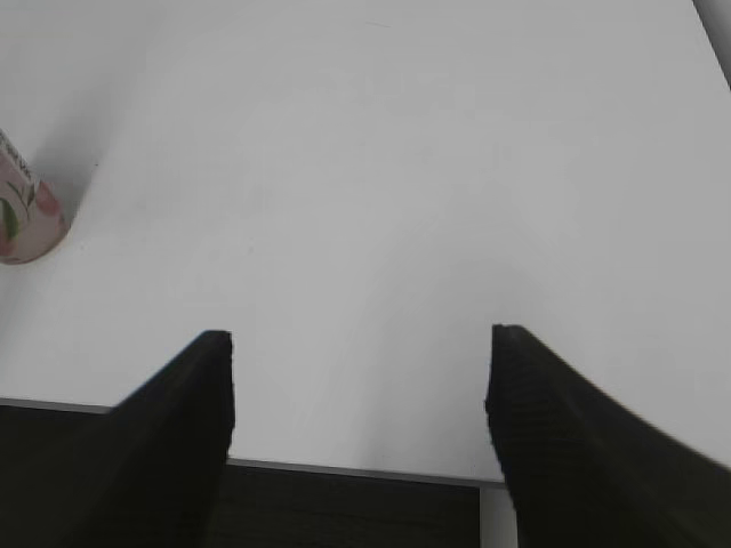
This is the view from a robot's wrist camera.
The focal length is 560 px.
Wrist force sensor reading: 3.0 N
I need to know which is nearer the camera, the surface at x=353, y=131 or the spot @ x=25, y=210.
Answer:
The spot @ x=25, y=210.
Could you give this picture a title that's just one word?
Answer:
Emptiness
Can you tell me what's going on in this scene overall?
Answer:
A robot's or hand-held gripper's two dark, blurry fingers reach in from the bottom over a mostly bare white surface. A pinkish rounded object with a printed pattern is partly visible at the left edge, and a dark area shows below the surface's near edge.
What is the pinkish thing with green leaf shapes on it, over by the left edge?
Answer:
It looks like the end of a rounded container, perhaps a can or cup, with a pink and green printed design.
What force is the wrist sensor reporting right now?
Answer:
3.0 N
